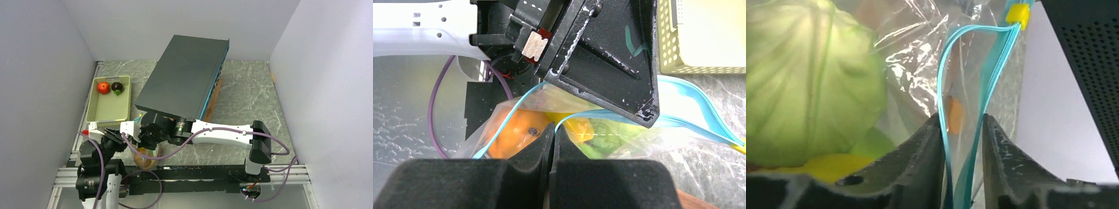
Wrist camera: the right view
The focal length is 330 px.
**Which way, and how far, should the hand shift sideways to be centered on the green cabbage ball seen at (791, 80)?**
left by 110 mm

